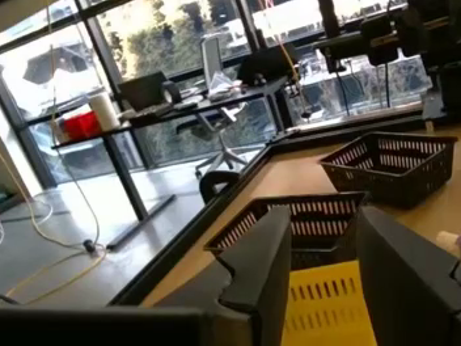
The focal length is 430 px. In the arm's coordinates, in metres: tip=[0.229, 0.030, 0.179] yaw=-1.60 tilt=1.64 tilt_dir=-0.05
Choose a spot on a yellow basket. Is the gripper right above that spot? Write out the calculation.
Yellow basket: at (325, 317)
Spot straight below the gripper: below the picture
Gap right in the picture: about -0.024 m
Gap up in the picture: about 0.196 m
Picture right, in the arm's axes = (cos(yaw), sin(yaw)) = (cos(-1.60), sin(-1.60)) = (-0.029, -1.000)
Picture up, in the arm's axes = (-sin(yaw), cos(yaw)) = (1.000, -0.029)
Move = gap right * picture right + gap up * picture up = -0.024 * (-0.029, -1.000) + 0.196 * (1.000, -0.029) = (0.197, 0.018) m
Goal = tip + move = (0.229, 0.030) + (0.197, 0.018) = (0.426, 0.048) m
Length of the move = sqrt(0.197^2 + 0.018^2) = 0.198 m
Lined up (within 0.02 m)? 0.198 >= 0.02, so no
